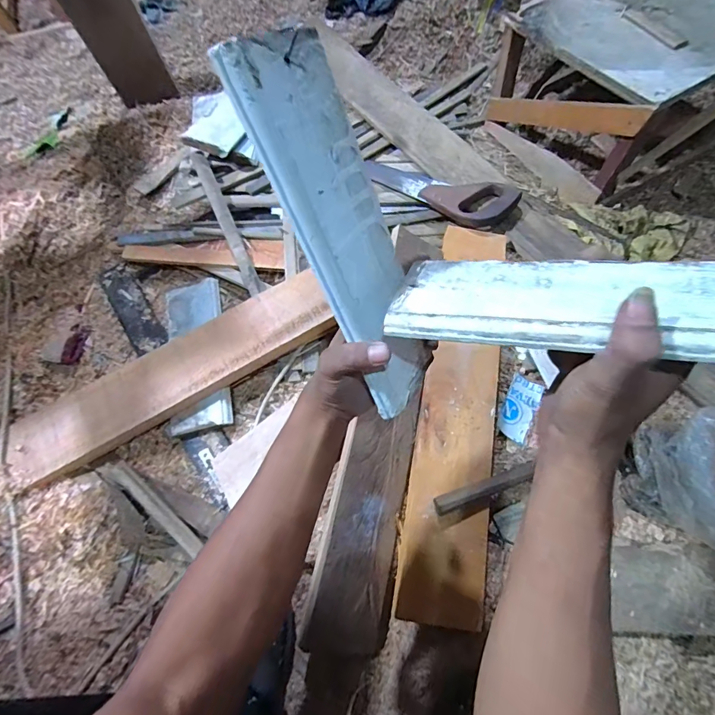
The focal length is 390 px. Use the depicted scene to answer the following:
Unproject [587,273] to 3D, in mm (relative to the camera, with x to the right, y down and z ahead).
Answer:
(154, -56, 263)

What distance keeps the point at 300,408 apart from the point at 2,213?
0.819m

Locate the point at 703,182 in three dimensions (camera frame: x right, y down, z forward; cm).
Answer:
(65.0, -33.0, 73.7)

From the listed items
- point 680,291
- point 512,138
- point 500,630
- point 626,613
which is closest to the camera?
point 680,291

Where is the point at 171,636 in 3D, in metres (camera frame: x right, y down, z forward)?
(-0.129, 0.193, 0.272)

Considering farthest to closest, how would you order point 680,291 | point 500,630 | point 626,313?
point 500,630
point 680,291
point 626,313

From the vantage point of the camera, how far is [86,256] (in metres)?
0.739

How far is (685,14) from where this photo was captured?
1.945ft

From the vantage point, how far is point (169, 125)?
851mm

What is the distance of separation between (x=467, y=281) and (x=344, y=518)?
1.117 ft

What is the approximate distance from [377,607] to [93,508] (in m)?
0.394

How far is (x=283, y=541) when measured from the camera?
12.31 inches

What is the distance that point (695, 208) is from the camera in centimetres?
71.9

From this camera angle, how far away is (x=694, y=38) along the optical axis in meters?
0.566

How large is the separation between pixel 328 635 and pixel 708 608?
1.433 feet

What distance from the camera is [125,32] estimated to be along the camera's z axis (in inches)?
29.08

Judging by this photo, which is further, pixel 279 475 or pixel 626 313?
pixel 279 475

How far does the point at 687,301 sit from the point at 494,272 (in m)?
0.113

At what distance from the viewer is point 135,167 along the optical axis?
821 mm

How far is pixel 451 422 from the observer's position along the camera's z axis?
54.6 cm

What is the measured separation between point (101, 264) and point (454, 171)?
26.85 inches

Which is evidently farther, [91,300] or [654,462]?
[91,300]

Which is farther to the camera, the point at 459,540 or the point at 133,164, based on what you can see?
the point at 133,164
